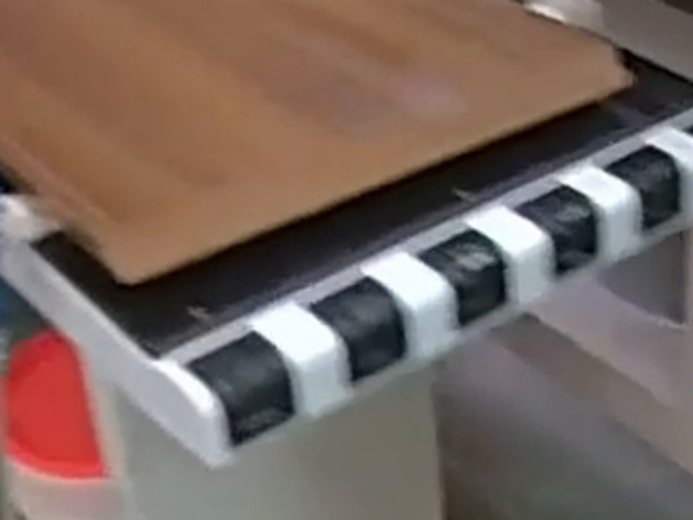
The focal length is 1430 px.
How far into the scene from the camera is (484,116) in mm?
1236

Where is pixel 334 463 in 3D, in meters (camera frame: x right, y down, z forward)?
(-0.012, 0.278, 2.004)

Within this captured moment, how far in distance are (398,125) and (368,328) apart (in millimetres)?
215

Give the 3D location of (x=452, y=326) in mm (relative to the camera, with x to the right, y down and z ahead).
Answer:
(85, 53, 1153)

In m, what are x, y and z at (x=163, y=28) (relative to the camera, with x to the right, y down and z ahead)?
(-0.175, -0.227, 1.462)

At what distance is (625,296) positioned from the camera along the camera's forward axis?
232.2cm

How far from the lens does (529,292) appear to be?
1189mm

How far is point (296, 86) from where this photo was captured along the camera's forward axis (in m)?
1.34

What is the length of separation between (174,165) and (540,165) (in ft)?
1.07

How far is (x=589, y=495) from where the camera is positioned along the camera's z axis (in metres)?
2.23

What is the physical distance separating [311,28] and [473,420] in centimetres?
105.9

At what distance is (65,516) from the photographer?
1935 millimetres

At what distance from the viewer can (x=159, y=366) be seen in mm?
1074

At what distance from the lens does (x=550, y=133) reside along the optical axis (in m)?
1.29

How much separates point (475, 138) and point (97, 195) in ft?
1.03

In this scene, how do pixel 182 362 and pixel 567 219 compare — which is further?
pixel 567 219

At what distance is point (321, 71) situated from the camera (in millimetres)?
1354

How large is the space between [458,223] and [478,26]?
0.26m

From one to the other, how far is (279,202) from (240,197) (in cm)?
2.9
